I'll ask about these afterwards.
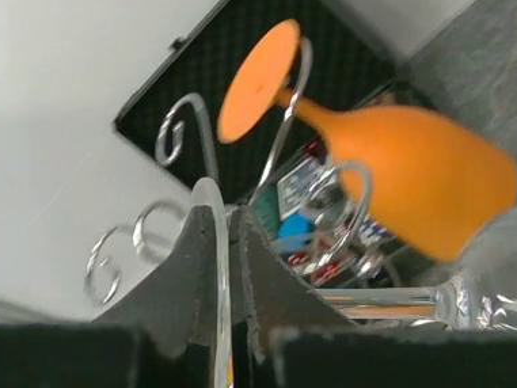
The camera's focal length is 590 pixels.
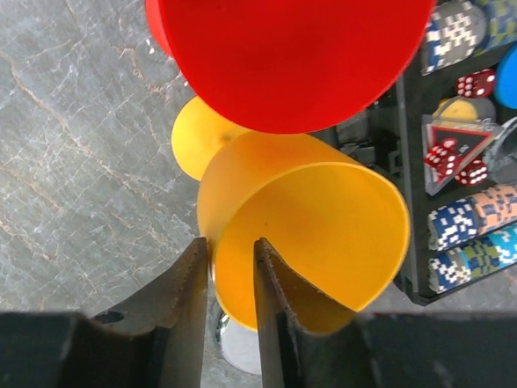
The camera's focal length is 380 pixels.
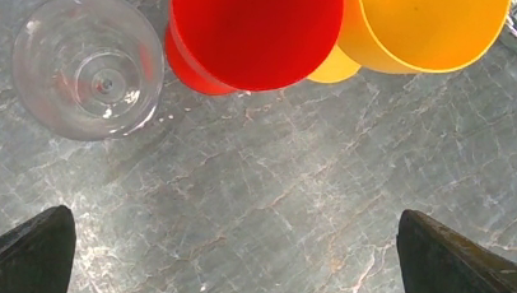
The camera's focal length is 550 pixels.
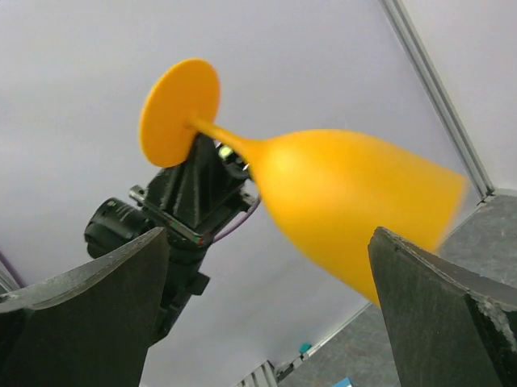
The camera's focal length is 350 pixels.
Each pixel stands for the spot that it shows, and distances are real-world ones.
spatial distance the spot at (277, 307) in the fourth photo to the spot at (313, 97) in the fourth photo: 0.50 m
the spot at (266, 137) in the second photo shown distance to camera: 0.16 m
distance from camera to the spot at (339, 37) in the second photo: 0.14 m
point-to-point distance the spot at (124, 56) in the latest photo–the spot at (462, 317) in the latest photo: 0.74 m
